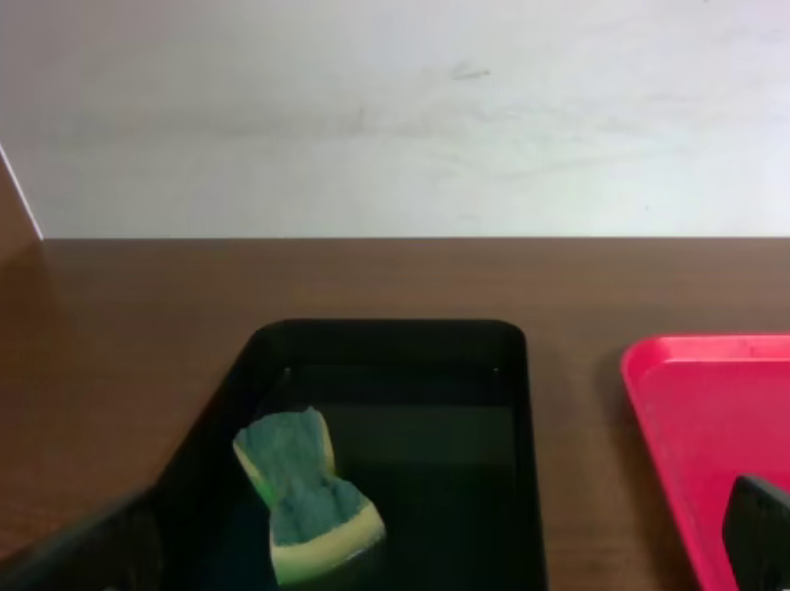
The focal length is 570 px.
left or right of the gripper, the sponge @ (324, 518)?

left

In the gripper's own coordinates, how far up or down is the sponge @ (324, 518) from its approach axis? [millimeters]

down by 131 millimeters

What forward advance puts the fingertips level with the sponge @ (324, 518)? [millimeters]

122 millimeters

